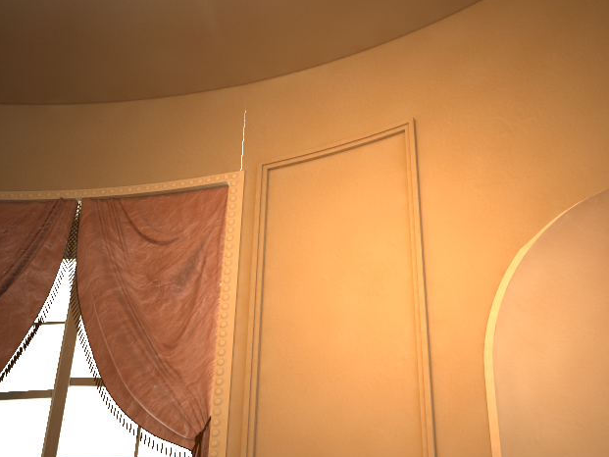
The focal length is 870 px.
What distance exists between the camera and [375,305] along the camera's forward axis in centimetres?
309

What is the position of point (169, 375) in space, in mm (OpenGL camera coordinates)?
(-499, -546, -3287)

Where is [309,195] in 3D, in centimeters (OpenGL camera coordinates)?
(2, 13, -351)

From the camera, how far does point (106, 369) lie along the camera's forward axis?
3.38 m

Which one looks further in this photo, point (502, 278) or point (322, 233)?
point (322, 233)

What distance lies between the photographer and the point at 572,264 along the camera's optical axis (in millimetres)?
2898

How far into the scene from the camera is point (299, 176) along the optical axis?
358cm

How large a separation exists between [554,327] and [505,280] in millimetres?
260

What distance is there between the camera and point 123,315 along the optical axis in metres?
3.46

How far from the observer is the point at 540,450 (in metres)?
2.67

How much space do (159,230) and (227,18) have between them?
36.2 inches

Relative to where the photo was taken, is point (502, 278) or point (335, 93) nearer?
point (502, 278)

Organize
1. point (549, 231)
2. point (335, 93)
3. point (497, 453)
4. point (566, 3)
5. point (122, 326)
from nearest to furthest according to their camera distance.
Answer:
point (497, 453)
point (549, 231)
point (566, 3)
point (122, 326)
point (335, 93)

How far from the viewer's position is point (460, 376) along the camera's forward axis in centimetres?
276

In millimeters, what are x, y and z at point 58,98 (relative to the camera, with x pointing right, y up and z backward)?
(-1109, 587, -4118)

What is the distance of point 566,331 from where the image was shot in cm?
290

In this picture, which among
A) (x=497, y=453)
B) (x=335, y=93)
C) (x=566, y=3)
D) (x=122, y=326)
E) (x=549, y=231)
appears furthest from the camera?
(x=335, y=93)

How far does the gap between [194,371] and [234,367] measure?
0.55ft

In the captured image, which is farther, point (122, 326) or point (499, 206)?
point (122, 326)

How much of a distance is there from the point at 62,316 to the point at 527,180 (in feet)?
6.63

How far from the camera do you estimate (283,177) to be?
11.9 ft

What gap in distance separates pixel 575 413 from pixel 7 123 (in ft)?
9.17

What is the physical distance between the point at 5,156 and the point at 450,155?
2.00 metres
